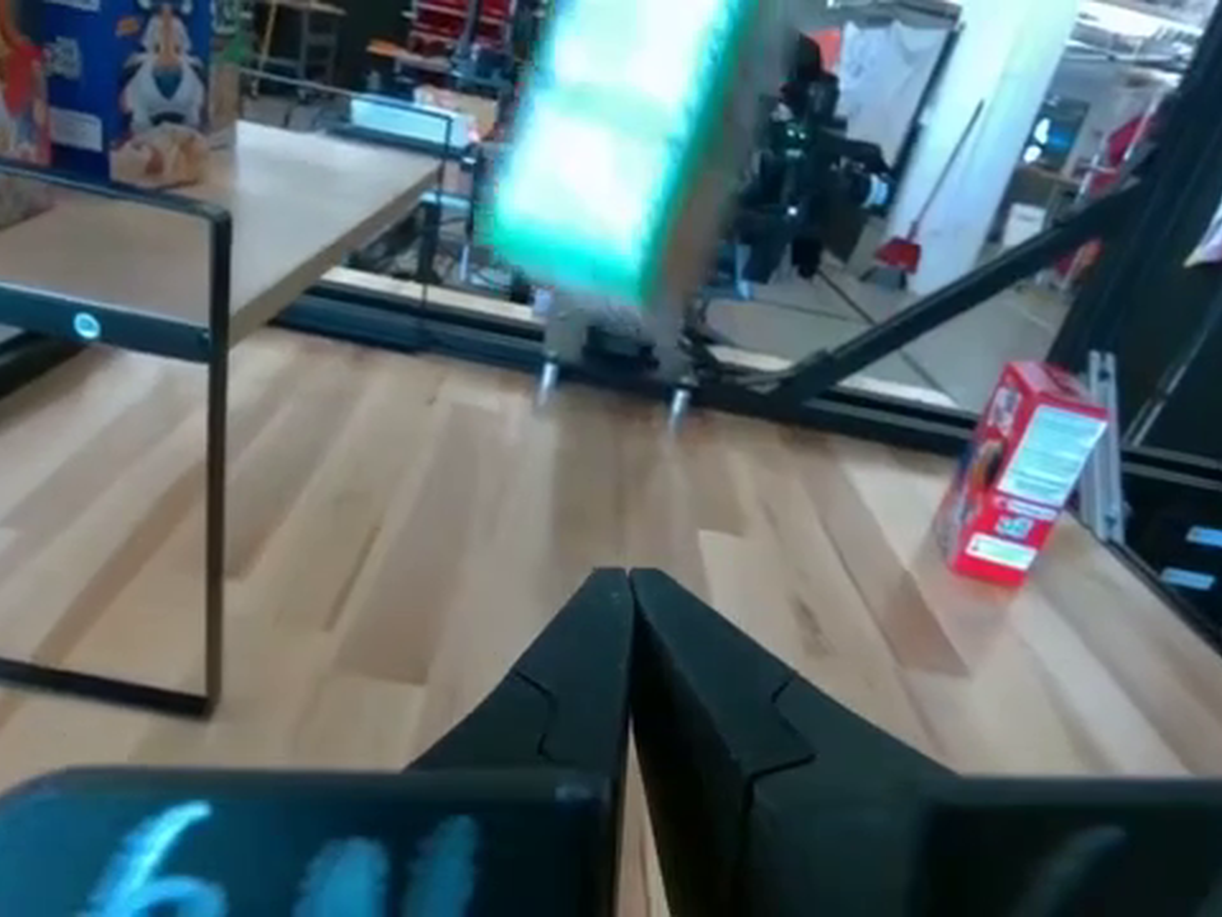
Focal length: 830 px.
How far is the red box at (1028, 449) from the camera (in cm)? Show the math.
Physical size ~ 13.1 cm
Edge pixels: (967, 573), (1066, 375)
Size in pixels = sqrt((1066 - 967)**2 + (573 - 375)**2) = 221 px
Depth = focal length * physical size / size in pixels = 830 * 13.1 / 221 = 49.2 cm
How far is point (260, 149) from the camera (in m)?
0.493
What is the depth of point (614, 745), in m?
0.062
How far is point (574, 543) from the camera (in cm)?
45.6
